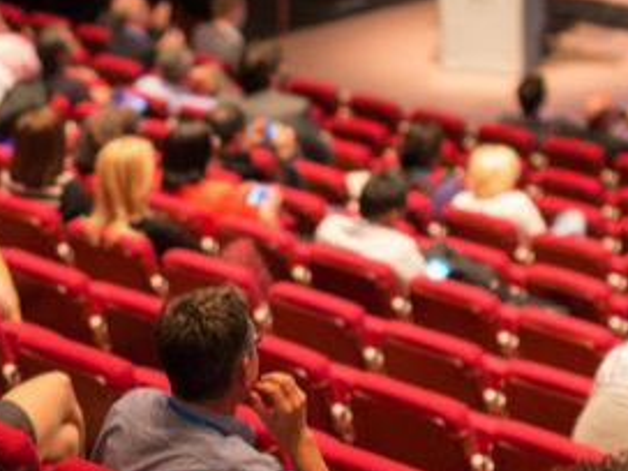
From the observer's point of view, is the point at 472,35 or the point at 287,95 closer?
the point at 287,95

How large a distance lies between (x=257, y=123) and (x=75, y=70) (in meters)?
1.05

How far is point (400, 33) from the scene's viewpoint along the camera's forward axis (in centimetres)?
1350

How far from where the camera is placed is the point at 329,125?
34.1 feet

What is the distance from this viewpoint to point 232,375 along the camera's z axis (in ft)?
13.6

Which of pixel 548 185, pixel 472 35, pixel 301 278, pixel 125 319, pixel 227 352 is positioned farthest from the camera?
pixel 472 35

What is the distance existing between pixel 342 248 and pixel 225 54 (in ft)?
14.6

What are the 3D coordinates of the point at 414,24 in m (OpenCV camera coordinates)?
(0.68, -1.44, 13.69)

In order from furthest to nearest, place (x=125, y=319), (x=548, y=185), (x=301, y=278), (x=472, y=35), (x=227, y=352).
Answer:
(x=472, y=35) → (x=548, y=185) → (x=301, y=278) → (x=125, y=319) → (x=227, y=352)

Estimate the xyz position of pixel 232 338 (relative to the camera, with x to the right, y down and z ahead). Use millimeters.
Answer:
(-168, 209, 4103)

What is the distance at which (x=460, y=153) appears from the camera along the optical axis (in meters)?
10.1

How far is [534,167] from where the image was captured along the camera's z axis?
975cm

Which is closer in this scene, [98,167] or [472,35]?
[98,167]

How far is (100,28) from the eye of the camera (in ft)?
37.4

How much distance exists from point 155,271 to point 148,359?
0.61 meters

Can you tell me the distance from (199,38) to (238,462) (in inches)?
287

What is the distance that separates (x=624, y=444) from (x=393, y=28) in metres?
8.69

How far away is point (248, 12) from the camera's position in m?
13.8

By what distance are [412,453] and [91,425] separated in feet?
2.74

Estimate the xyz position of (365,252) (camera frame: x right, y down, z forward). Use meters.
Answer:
(0.17, 0.06, 6.85)

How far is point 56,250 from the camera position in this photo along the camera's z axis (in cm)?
649

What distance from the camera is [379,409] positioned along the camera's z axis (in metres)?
5.22
